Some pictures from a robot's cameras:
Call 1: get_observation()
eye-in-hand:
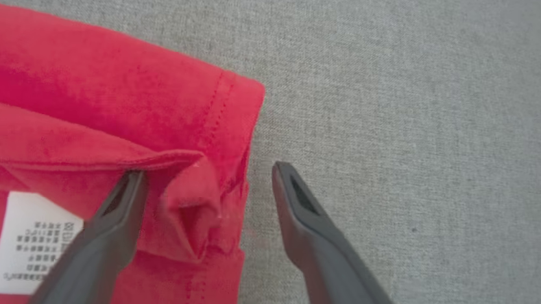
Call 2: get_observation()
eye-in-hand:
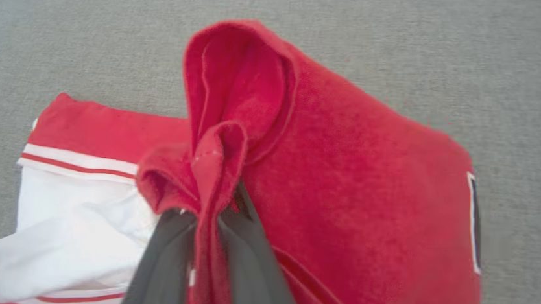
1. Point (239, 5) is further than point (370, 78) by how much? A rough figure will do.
4 cm
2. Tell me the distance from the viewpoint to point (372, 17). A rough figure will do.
24 cm
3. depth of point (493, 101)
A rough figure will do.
21 cm
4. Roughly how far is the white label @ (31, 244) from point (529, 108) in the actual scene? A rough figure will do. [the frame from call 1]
26 cm
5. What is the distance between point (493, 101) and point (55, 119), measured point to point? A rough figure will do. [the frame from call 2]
28 cm
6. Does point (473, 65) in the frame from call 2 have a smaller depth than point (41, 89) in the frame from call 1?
no
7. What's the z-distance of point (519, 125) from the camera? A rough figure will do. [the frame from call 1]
20 cm
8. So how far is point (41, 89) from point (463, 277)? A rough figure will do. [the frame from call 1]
19 cm
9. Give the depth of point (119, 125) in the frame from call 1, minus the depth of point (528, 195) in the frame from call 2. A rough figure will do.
-8 cm
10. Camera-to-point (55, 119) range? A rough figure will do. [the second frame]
20 cm
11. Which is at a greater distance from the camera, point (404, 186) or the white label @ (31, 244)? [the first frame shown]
point (404, 186)
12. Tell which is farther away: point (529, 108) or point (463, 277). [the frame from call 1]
point (529, 108)
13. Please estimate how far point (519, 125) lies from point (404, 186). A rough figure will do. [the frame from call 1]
9 cm
